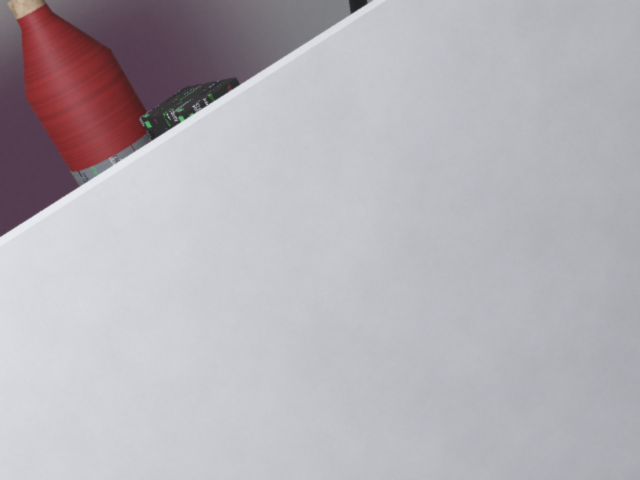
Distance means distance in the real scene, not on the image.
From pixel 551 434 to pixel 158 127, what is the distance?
1.499ft

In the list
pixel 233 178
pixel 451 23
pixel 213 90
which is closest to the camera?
pixel 233 178

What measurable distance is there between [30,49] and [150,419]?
1.623 feet

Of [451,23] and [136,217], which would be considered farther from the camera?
[451,23]

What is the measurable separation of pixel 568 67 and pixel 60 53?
48.0 centimetres

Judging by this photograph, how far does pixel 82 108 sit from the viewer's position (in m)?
1.09

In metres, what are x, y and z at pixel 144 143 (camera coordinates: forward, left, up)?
(1.119, 0.158, 0.087)

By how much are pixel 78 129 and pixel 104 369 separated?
1.465 feet

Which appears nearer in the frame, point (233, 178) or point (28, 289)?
point (28, 289)

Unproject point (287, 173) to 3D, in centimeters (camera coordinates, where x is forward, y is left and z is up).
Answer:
(72.8, 1.9, 3.9)

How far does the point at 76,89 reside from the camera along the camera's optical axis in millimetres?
1085

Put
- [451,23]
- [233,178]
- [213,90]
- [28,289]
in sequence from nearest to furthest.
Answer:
[28,289], [233,178], [451,23], [213,90]

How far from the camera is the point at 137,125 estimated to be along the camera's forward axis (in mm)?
1116

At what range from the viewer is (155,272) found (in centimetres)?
70.0

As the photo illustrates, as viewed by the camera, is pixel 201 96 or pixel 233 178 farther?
pixel 201 96

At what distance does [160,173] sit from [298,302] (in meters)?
0.12

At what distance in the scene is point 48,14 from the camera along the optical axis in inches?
43.16

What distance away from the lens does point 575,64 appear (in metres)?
0.81

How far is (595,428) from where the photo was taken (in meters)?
0.85

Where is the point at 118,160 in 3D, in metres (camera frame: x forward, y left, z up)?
(1.108, 0.179, 0.071)

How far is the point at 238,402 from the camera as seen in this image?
2.399 feet

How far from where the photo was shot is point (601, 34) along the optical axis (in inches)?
32.03

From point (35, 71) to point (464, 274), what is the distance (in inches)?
19.12
